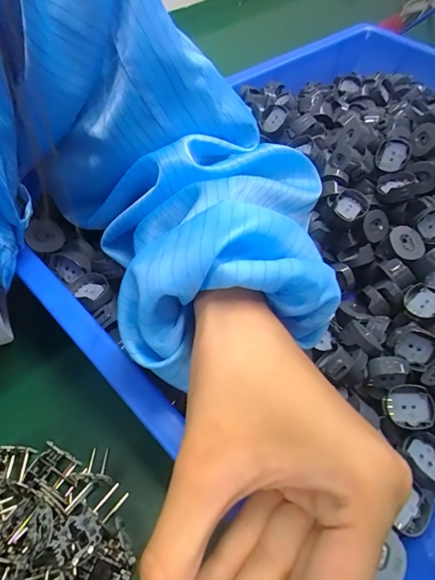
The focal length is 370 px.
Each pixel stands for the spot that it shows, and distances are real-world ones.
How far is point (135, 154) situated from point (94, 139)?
24mm

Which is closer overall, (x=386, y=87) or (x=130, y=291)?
(x=130, y=291)

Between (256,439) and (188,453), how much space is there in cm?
2.2

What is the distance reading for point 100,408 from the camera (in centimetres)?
25.5

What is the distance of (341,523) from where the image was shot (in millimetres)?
101

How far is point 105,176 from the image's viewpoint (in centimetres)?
23.0

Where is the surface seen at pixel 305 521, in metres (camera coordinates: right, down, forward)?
(0.030, 0.077, 0.123)

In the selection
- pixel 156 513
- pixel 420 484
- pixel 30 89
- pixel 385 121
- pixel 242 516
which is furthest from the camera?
pixel 385 121

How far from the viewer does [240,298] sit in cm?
14.7

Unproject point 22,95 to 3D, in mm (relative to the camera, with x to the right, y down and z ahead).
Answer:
(-96, -96, 182)

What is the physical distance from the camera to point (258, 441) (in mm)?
114

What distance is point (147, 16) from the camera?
0.18m

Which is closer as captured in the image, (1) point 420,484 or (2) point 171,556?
(2) point 171,556

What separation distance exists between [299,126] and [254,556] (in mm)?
328

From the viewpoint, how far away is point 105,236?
0.789ft

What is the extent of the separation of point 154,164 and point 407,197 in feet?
0.67

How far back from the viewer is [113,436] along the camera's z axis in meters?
0.25

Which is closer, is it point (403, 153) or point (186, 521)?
point (186, 521)

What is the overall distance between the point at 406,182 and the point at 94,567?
12.94 inches

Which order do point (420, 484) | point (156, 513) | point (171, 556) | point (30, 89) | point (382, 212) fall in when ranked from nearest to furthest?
1. point (171, 556)
2. point (30, 89)
3. point (420, 484)
4. point (156, 513)
5. point (382, 212)

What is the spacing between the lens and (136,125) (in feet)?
0.67

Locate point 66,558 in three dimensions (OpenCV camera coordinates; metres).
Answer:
(-0.075, 0.133, 0.183)
